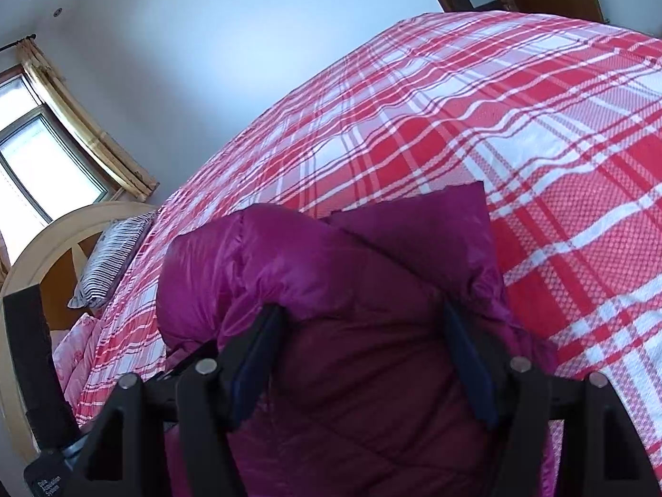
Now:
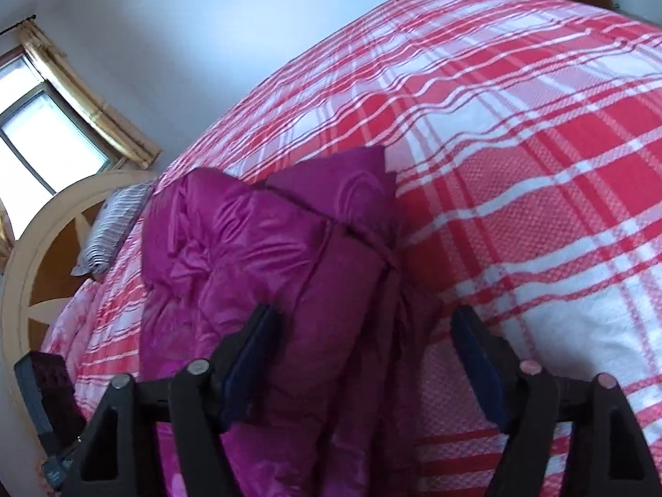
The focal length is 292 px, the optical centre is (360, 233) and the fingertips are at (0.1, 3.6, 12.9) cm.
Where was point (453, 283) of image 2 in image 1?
[566, 324]
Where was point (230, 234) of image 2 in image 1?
[299, 289]
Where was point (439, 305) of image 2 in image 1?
[556, 350]
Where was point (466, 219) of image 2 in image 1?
[566, 253]
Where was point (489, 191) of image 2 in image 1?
[581, 221]
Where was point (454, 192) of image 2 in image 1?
[542, 223]
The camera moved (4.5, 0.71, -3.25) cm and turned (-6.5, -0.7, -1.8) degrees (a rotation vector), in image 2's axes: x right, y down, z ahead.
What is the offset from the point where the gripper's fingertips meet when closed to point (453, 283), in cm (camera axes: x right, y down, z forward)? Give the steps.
In image 1: (566, 324)
Lens distortion: too large to triangulate
Estimated depth ~ 13.4 cm
Right of the camera ~ 4.5 cm
Down from the camera ~ 2.4 cm
From the fingertips = (right, down, depth) - fingertips = (4.5, 2.4, 13.4) - (0.1, 3.6, 12.9) = (4.4, -1.2, 0.5) cm
Would the fingertips close on that exact spot? maybe
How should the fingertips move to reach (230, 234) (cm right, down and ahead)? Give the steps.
In image 1: (299, 289)
Lens distortion: too large to triangulate
Estimated depth ~ 13.9 cm
Right of the camera ~ -6.6 cm
Down from the camera ~ 0.0 cm
From the fingertips = (right, down, depth) - fingertips = (-6.6, 0.0, 13.9) - (0.1, 3.6, 12.9) = (-6.7, -3.6, 1.0) cm
Would the fingertips close on that exact spot? no
